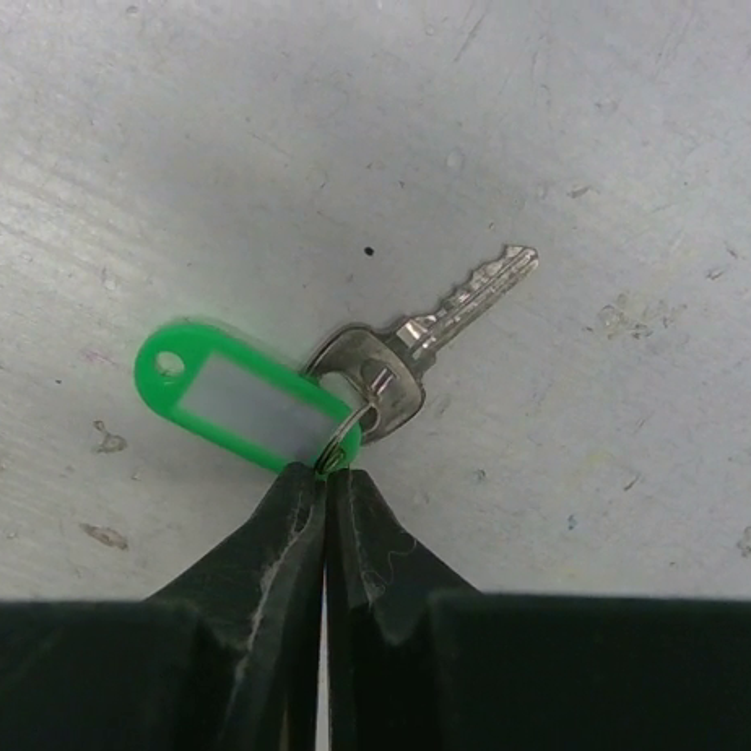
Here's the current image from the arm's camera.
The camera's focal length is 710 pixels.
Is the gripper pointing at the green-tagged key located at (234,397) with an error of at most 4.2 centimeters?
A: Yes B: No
A

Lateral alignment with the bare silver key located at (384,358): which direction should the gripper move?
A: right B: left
A

